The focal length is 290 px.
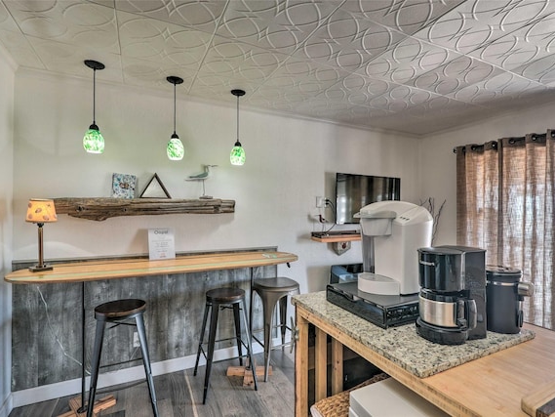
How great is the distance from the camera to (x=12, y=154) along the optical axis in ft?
6.76

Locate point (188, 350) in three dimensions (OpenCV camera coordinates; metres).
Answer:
(-0.80, 1.27, 2.57)

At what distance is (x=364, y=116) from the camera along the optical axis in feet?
10.6

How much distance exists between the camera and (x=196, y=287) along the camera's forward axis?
2.60m

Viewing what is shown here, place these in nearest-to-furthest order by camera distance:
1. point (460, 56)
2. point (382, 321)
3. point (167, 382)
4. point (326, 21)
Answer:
1. point (382, 321)
2. point (326, 21)
3. point (460, 56)
4. point (167, 382)

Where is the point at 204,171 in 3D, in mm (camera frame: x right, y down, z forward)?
(-690, -350, 2706)

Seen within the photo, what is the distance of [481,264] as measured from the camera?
1068 mm

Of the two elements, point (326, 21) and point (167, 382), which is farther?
point (167, 382)

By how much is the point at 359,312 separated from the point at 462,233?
2770 mm

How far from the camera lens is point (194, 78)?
226cm

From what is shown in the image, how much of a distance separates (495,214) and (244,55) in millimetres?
2978

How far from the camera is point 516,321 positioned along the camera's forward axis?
1.11m

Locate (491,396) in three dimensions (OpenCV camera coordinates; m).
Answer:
(0.58, 0.51, 0.78)

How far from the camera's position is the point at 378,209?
1.38 meters

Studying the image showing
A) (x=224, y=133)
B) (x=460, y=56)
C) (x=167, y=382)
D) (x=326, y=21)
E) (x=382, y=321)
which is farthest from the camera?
(x=224, y=133)

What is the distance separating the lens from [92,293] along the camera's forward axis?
2.26 meters

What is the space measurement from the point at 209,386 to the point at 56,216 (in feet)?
5.71

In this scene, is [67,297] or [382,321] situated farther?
[67,297]

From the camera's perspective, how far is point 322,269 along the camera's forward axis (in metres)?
3.29

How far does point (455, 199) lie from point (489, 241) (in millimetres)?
681

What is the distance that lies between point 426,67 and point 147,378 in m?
2.89

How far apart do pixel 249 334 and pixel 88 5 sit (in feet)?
7.72
